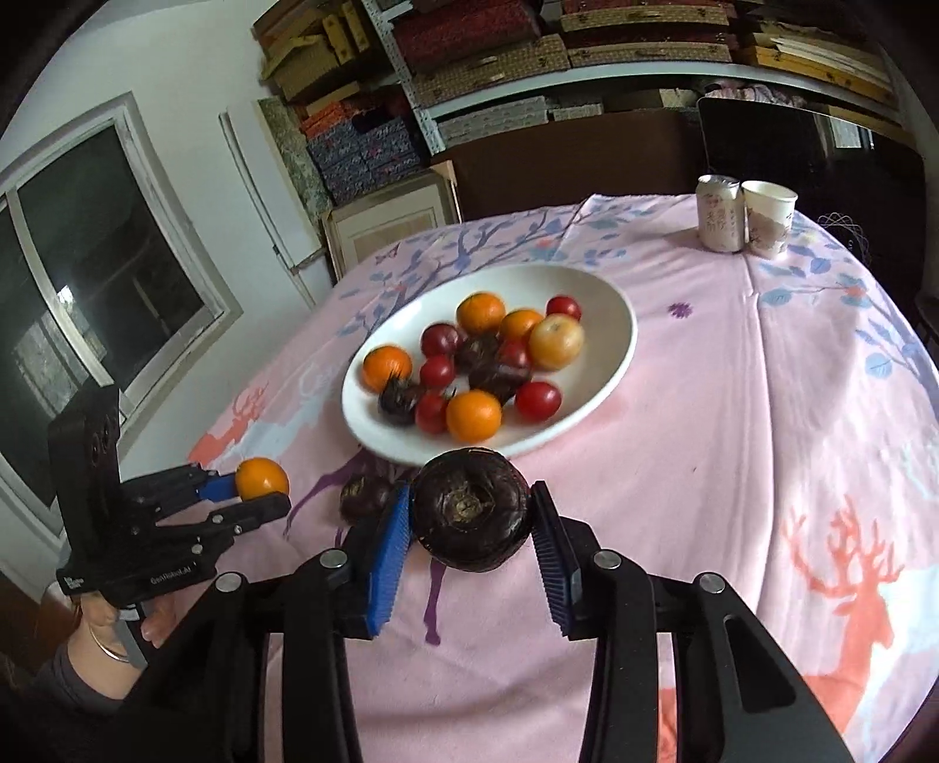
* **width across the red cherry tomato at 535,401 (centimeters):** 3.1
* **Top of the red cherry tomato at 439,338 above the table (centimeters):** 4.1
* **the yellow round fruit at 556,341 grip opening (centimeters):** 4.5
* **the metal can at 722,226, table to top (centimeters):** 8.4
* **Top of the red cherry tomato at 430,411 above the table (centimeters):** 3.4
